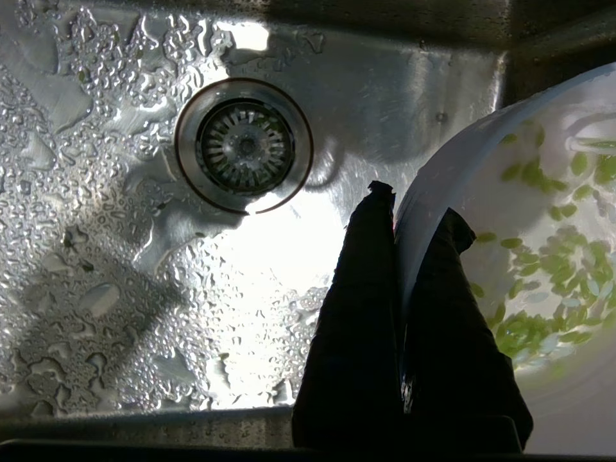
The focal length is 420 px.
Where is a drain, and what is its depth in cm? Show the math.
Pixel: (242, 132)
Edges: (176, 146), (312, 146)
Apparent size = 312 - 176 = 136 px
Actual size ≈ 12.0 cm
Depth = focal length * actual size / apparent size = 420 * 12.0 / 136 = 37.1 cm
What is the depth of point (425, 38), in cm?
38.2
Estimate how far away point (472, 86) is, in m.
0.41
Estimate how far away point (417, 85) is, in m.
0.40
